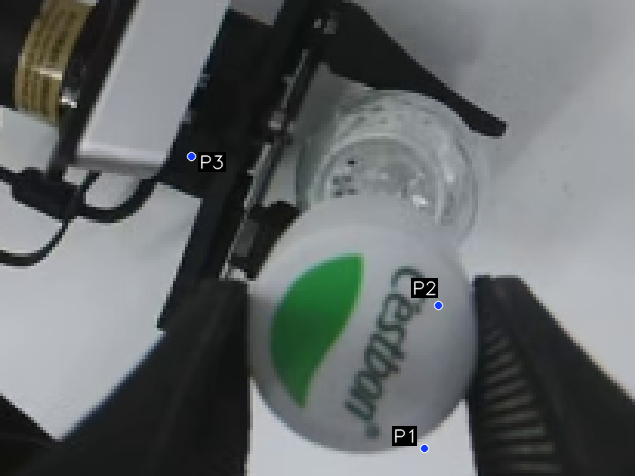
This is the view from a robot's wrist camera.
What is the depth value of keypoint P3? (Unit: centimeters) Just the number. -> 28.4
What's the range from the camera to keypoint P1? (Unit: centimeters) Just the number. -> 37.4
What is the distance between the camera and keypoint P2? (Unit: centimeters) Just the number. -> 11.0
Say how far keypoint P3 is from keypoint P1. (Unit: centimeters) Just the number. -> 17.0
